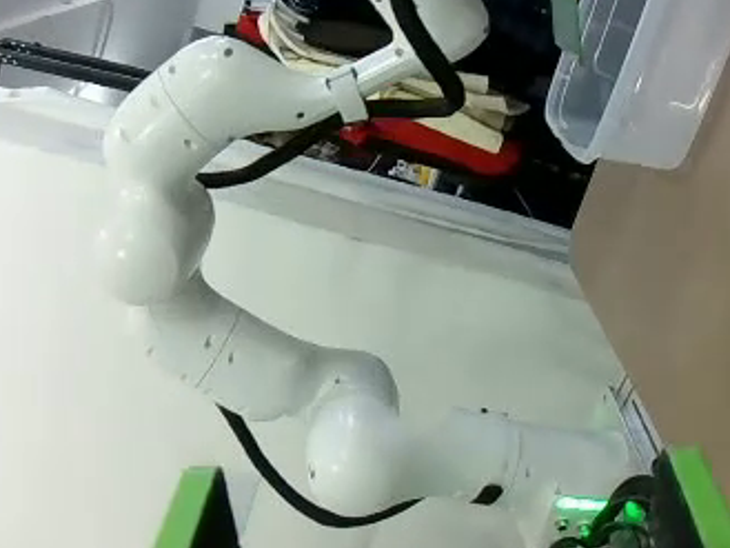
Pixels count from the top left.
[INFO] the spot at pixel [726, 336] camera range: 0.58 meters.
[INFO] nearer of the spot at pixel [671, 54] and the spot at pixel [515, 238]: The spot at pixel [671, 54].
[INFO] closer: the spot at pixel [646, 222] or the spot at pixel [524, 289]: The spot at pixel [646, 222].
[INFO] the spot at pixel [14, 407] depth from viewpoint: 2.23 meters.
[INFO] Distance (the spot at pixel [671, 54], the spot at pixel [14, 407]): 2.14 meters.
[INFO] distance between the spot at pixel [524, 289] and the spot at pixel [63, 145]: 1.26 meters.
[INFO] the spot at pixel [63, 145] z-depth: 1.98 meters.
